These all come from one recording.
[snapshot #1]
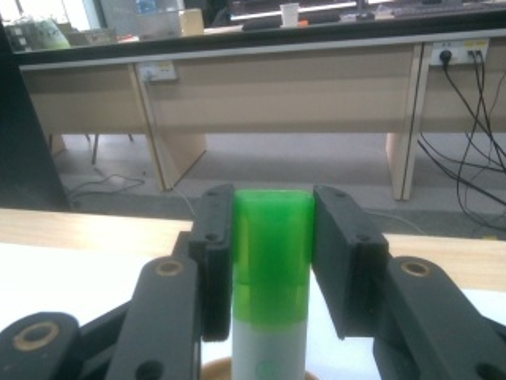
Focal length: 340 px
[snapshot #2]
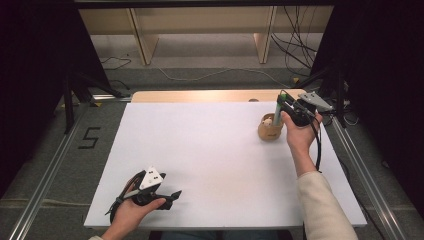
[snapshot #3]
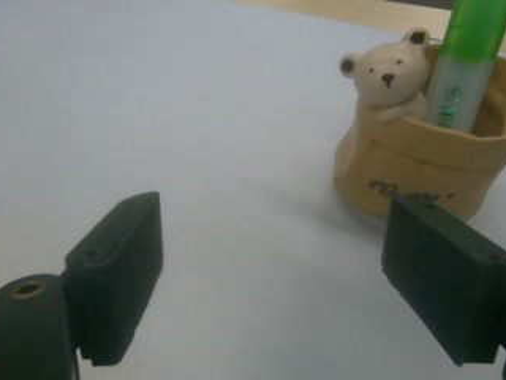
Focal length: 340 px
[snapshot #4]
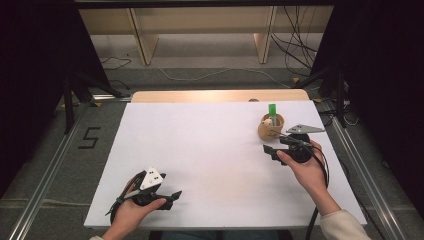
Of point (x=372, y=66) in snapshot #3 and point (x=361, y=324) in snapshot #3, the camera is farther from point (x=361, y=324) in snapshot #3.
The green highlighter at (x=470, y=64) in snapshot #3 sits 16 cm from the camera.
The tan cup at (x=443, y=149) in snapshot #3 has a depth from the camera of 15 cm.
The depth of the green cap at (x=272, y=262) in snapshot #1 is 9 cm.
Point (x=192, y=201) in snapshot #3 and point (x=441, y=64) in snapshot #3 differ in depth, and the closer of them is point (x=441, y=64) in snapshot #3.
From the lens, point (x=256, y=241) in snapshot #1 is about 9 cm away.
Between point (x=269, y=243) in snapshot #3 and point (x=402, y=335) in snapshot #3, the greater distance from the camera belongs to point (x=269, y=243) in snapshot #3.
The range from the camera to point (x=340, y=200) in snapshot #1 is 9 cm.
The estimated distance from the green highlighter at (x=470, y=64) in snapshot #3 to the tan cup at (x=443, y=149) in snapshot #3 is 5 cm.
